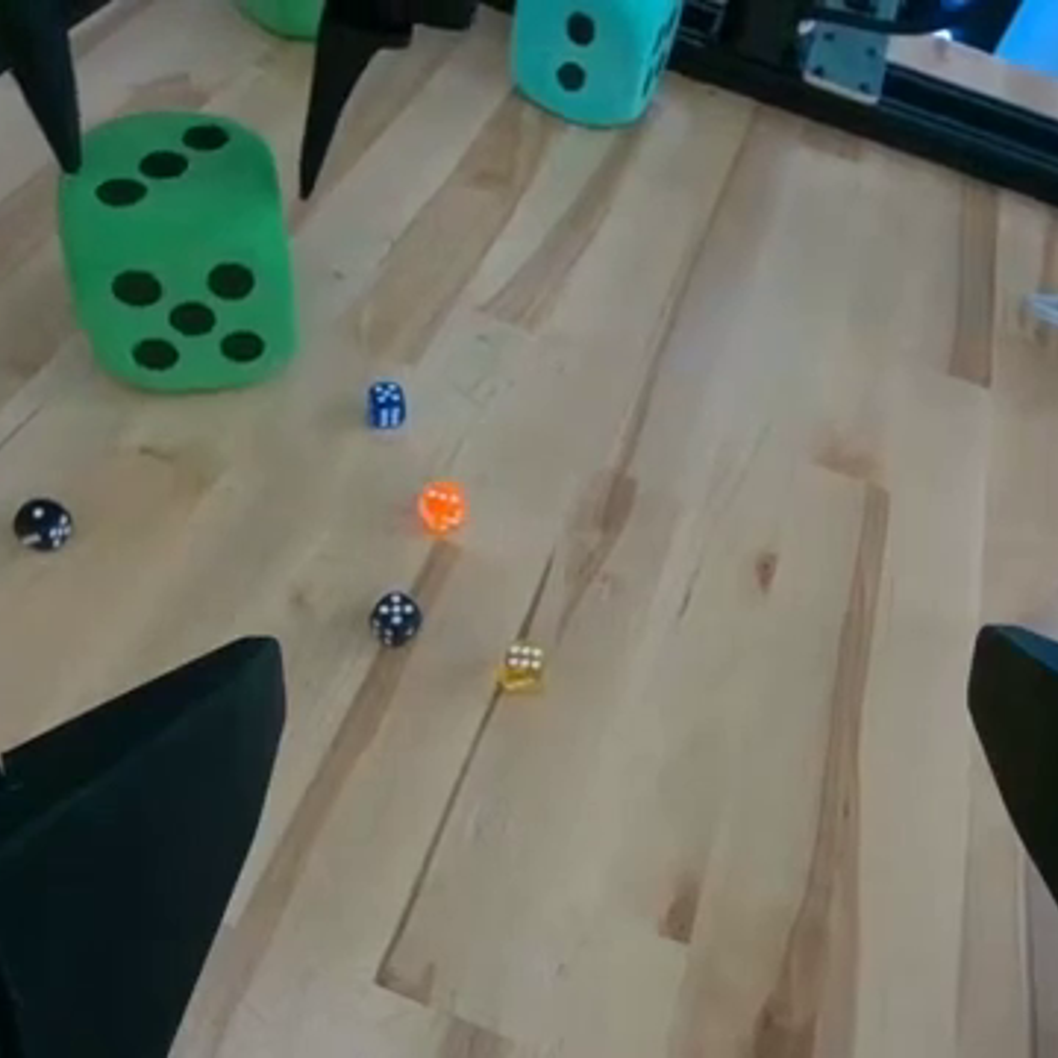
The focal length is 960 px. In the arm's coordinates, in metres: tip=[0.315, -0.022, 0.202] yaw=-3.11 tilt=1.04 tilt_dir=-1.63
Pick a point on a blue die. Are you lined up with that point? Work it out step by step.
Blue die: pixel (383, 395)
Going straight down, the gripper lands at: (481, 1046)
Gap right in the image ≈ -0.055 m
Gap up in the image ≈ 0.234 m
Image right, in the arm's axes = (cos(yaw), sin(yaw)) = (cos(-3.11), sin(-3.11)) = (-1.000, -0.032)
Image up, in the arm's axes = (-sin(yaw), cos(yaw)) = (0.032, -1.000)
Move = gap right · image right + gap up · image up = -0.055 · (-1.000, -0.032) + 0.234 · (0.032, -1.000) = (0.062, -0.232) m
Target = tip + move = (0.315, -0.022) + (0.062, -0.232) = (0.377, -0.254) m
Distance to move = √(0.062² + (-0.232)²) = 0.240 m
Lined up (within 0.02 m)? 0.240 ≥ 0.02, so no
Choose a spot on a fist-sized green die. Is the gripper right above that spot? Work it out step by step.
Fist-sized green die: pixel (174, 245)
Going straight down, the gripper lands at: (481, 1046)
Gap right in the image ≈ -0.128 m
Gap up in the image ≈ 0.231 m
Image right, in the arm's axes = (cos(yaw), sin(yaw)) = (cos(-3.11), sin(-3.11)) = (-1.000, -0.032)
Image up, in the arm's axes = (-sin(yaw), cos(yaw)) = (0.032, -1.000)
Move = gap right · image right + gap up · image up = -0.128 · (-1.000, -0.032) + 0.231 · (0.032, -1.000) = (0.135, -0.227) m
Target = tip + move = (0.315, -0.022) + (0.135, -0.227) = (0.450, -0.249) m
Distance to move = √(0.135² + (-0.227)²) = 0.264 m
Lined up (within 0.02 m)? 0.264 ≥ 0.02, so no
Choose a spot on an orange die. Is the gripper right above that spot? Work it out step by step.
Orange die: pixel (442, 501)
Going straight down, the gripper lands at: (481, 1046)
Gap right in the image ≈ -0.026 m
Gap up in the image ≈ 0.184 m
Image right, in the arm's axes = (cos(yaw), sin(yaw)) = (cos(-3.11), sin(-3.11)) = (-1.000, -0.032)
Image up, in the arm's axes = (-sin(yaw), cos(yaw)) = (0.032, -1.000)
Move = gap right · image right + gap up · image up = -0.026 · (-1.000, -0.032) + 0.184 · (0.032, -1.000) = (0.032, -0.183) m
Target = tip + move = (0.315, -0.022) + (0.032, -0.183) = (0.347, -0.205) m
Distance to move = √(0.032² + (-0.183)²) = 0.186 m
Lined up (within 0.02 m)? 0.186 ≥ 0.02, so no
